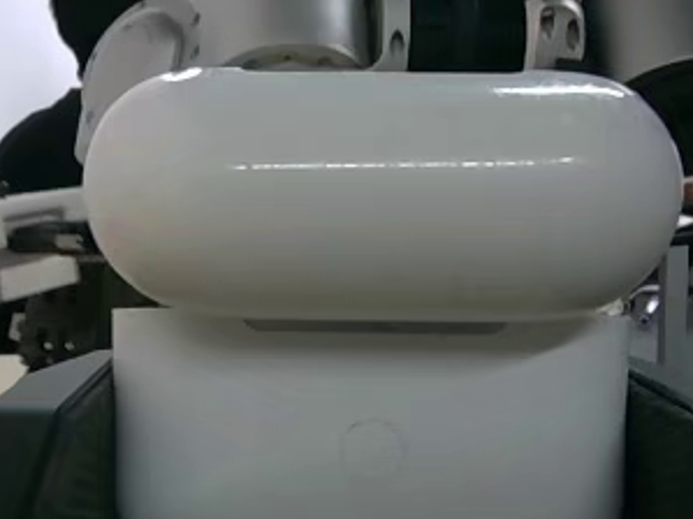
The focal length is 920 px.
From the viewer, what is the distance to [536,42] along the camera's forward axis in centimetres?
31.1

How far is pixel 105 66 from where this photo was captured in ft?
1.008

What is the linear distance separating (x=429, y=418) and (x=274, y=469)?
0.015 metres

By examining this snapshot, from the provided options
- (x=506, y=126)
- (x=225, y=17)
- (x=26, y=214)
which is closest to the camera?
(x=506, y=126)

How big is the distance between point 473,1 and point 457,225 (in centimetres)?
25.0

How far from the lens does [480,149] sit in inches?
3.10

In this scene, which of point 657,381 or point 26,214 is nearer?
point 657,381

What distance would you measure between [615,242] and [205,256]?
0.035 metres

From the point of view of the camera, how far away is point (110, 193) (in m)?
0.082

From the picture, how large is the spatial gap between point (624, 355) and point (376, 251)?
0.096ft

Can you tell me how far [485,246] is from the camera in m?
0.078

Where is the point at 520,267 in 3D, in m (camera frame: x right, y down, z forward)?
(0.015, 0.001, 0.079)

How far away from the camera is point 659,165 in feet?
0.266

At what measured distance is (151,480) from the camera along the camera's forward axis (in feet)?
0.282

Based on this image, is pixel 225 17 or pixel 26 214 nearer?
pixel 26 214

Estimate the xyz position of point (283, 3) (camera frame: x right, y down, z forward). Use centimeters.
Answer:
(-2.0, -7.8, 28.5)

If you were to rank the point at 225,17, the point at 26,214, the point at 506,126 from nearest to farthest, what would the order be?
the point at 506,126
the point at 26,214
the point at 225,17

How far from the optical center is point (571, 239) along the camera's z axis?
0.078 meters

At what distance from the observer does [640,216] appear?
0.079 meters

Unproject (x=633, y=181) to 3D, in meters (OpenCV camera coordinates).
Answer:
(0.024, -0.006, 0.079)

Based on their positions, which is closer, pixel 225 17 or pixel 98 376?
pixel 98 376
